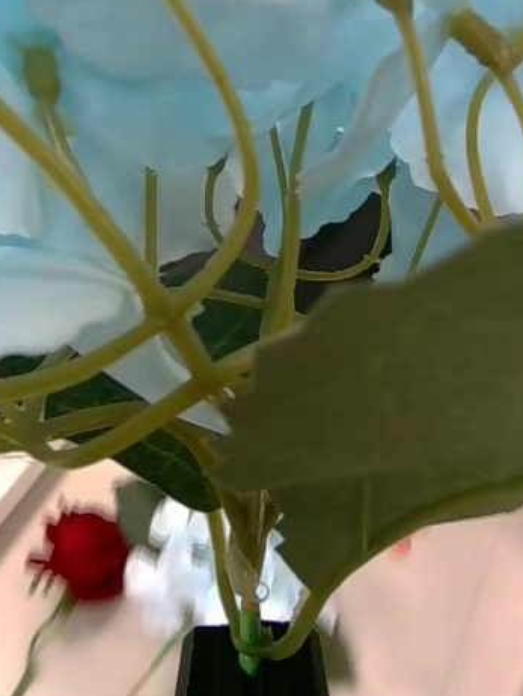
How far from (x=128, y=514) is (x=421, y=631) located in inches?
9.04

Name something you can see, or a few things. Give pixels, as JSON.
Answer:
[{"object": "blue flower", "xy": [184, 48]}]

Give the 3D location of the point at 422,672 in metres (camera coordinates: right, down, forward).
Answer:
(0.109, 0.221, 0.403)

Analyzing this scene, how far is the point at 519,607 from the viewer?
1.346ft

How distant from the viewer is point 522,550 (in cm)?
43.3

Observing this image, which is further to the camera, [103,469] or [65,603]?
[103,469]

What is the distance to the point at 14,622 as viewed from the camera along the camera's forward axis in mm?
531

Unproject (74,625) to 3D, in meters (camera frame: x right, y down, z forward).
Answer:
(-0.164, 0.244, 0.510)

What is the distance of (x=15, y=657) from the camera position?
50.9cm

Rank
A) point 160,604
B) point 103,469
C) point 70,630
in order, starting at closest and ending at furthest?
point 160,604
point 70,630
point 103,469

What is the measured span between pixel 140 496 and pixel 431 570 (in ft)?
0.749

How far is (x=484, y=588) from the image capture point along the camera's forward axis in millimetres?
425

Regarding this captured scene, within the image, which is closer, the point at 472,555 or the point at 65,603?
the point at 472,555

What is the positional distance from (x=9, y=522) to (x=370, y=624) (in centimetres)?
38.6

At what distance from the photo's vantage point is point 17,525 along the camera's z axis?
60.4 centimetres

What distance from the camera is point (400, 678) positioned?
40.6 centimetres

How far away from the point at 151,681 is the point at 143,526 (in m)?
0.126

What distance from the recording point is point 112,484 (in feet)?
1.941
